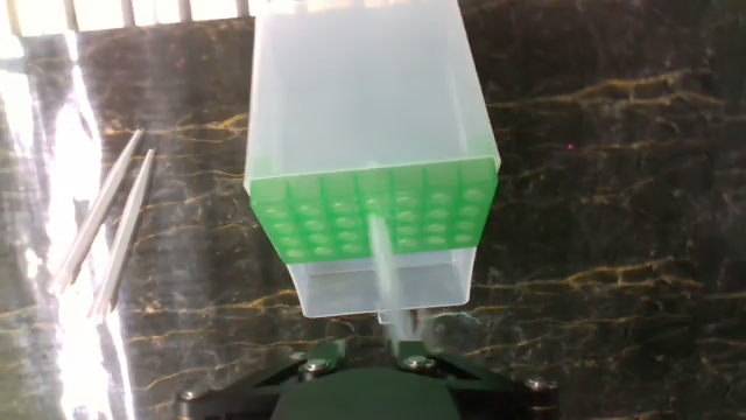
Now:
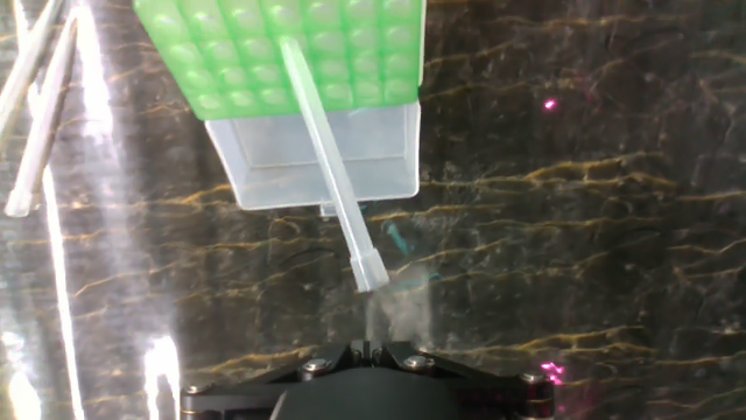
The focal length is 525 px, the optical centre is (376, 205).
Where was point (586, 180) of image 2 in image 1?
[620, 282]
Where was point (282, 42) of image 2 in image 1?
[370, 219]
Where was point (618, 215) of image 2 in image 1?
[649, 312]
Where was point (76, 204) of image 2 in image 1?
[149, 310]
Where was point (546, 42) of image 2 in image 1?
[582, 165]
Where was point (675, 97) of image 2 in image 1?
[702, 209]
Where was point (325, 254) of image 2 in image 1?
[377, 350]
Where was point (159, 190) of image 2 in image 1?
[226, 296]
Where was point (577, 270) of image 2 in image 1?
[612, 361]
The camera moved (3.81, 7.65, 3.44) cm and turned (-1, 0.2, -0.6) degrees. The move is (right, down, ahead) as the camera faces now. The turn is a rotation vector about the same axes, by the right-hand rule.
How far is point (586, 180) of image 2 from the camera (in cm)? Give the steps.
Same point in image 1: (620, 282)
Lens distortion: small
With the camera's turn undone = (620, 282) rotated by (1, -0.2, 0.6) degrees = (616, 275)
Shift in y = 275 − 180 = 95 px
Pixels from centre = 275 − 205 = 70 px
Depth = (focal length × move down − pixels from centre × move ahead) ÷ shift = (525 × 7.65 − 70 × 3.44) ÷ 95 = (4016.25 − 240.8) ÷ 95 = 3775.45 ÷ 95 = 39.7 cm
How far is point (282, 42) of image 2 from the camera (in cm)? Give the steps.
Same point in image 1: (370, 219)
Lens distortion: small
With the camera's turn undone = (370, 219) rotated by (1, -0.2, 0.6) degrees = (368, 210)
Shift in y = 210 − 42 = 168 px
Pixels from centre = 210 − 205 = 5 px
Depth = (focal length × move down − pixels from centre × move ahead) ÷ shift = (525 × 7.65 − 5 × 3.44) ÷ 168 = (4016.25 − 17.2) ÷ 168 = 3999.05 ÷ 168 = 23.8 cm
